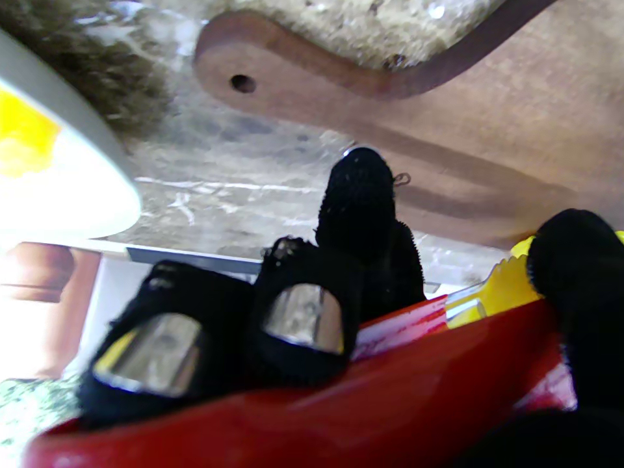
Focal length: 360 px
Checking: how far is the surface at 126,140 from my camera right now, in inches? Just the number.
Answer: 8.3
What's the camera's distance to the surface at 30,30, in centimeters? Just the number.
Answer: 14.3
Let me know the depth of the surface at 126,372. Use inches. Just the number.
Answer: 2.2
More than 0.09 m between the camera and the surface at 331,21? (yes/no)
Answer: yes
